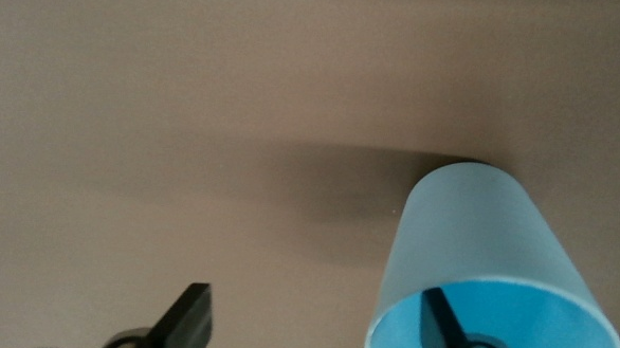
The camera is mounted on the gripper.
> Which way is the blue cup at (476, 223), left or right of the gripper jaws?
right
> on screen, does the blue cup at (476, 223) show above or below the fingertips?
above
